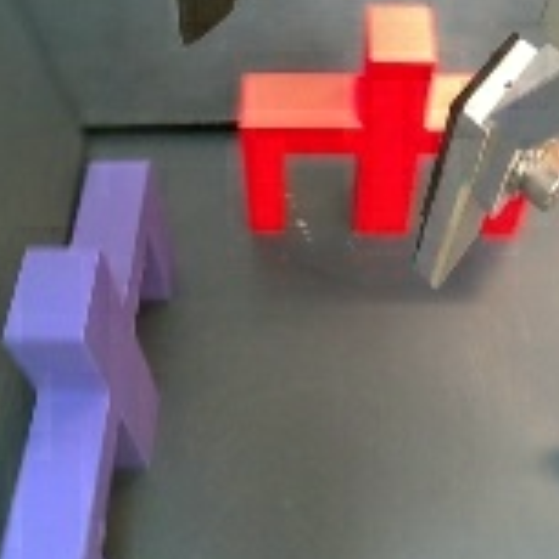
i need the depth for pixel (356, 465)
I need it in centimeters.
28.3cm

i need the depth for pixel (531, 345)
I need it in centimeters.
30.5cm

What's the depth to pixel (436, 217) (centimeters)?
13.4cm

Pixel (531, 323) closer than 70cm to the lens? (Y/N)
Y

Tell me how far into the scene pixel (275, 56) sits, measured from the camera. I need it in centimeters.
36.2cm

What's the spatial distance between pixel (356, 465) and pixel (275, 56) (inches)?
7.7in

